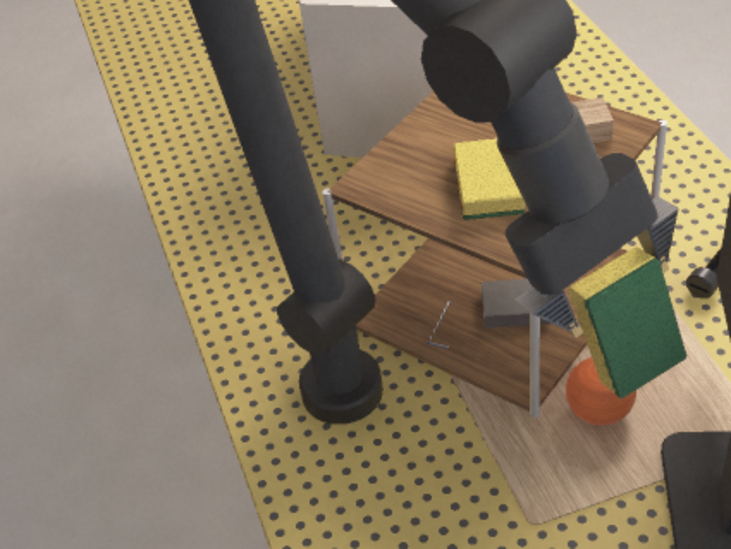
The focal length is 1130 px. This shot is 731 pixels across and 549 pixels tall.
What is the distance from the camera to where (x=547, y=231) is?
0.867 meters

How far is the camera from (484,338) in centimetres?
142.3

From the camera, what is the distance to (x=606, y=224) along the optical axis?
2.898 ft

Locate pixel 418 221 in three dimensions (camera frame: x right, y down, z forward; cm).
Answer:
(5.9, -5.9, 125.9)

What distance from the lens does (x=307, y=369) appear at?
1385mm

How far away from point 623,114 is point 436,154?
9.09 inches

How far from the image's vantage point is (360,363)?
52.94 inches

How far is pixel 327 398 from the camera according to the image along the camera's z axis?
4.424 feet

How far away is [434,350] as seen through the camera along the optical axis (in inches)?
55.81

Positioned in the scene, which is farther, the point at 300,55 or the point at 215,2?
the point at 300,55

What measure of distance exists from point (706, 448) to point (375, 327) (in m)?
0.433

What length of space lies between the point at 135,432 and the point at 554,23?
6.484ft

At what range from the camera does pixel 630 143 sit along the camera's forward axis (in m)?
1.316

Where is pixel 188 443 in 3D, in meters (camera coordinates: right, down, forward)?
(-0.398, 0.379, 2.539)

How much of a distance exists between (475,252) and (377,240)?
388 mm
